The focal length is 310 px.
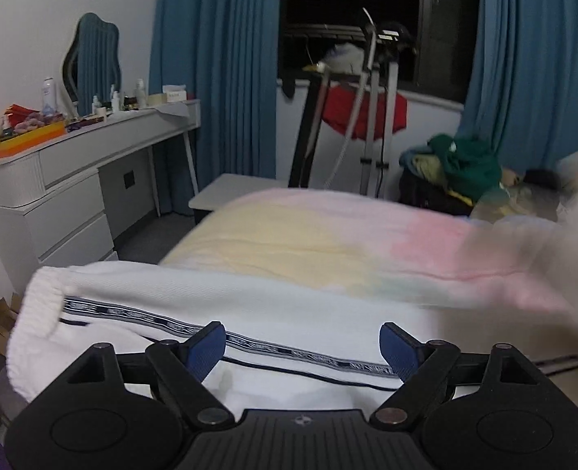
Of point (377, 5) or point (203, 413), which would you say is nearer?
point (203, 413)

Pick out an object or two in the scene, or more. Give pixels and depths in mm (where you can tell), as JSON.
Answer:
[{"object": "bed", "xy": [301, 235], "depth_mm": 465}, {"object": "white knit garment", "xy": [260, 309]}]

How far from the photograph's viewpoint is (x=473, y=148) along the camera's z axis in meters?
1.282

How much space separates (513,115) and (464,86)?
0.376 meters

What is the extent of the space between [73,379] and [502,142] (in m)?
1.961

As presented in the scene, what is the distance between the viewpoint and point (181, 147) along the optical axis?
1902 millimetres

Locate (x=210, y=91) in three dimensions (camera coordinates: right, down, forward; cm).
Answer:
(-51.0, -92.3, 175.4)

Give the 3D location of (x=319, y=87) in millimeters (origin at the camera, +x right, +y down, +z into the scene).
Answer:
(99, -510, 955)

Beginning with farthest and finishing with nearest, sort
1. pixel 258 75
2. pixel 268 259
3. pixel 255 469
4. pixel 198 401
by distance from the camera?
pixel 258 75
pixel 268 259
pixel 198 401
pixel 255 469

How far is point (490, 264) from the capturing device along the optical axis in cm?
45.7

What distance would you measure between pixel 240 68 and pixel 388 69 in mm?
1006

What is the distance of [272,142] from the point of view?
1.829 metres

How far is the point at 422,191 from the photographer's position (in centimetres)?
138.7

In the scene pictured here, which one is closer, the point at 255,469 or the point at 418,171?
the point at 255,469

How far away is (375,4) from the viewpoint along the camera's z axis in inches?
59.48

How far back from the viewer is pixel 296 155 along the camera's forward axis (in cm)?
108.7

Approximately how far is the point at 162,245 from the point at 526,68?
2443 millimetres

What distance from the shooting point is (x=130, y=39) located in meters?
1.582
